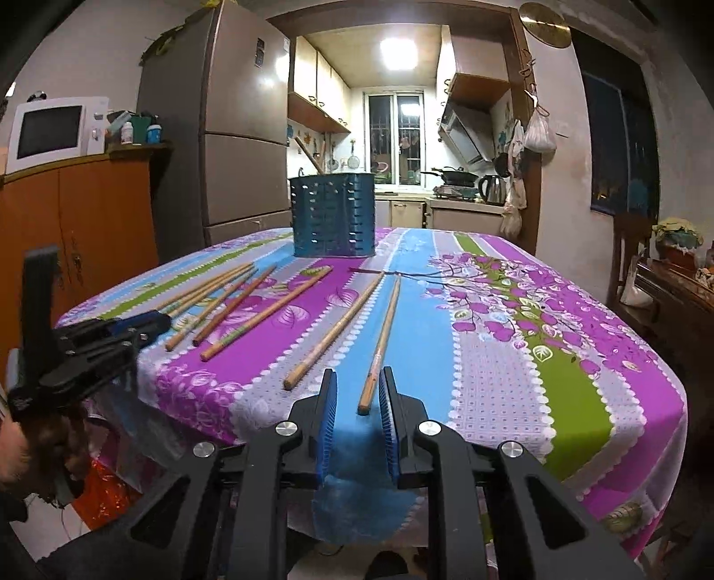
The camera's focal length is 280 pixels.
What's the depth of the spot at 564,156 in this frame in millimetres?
The spot at 564,156 sits about 976 mm away.
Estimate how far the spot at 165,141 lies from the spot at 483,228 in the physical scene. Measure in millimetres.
Looks like 1734 mm.
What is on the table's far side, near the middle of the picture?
A blue-green slotted basket
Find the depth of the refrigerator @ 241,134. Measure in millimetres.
887 mm.
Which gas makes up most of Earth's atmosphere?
Nitrogen
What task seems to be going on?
Picking up chopsticks, perhaps to put in the basket
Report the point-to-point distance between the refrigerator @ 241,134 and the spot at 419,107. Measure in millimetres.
Around 3031 mm, point to point.
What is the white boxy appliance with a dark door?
A microwave oven
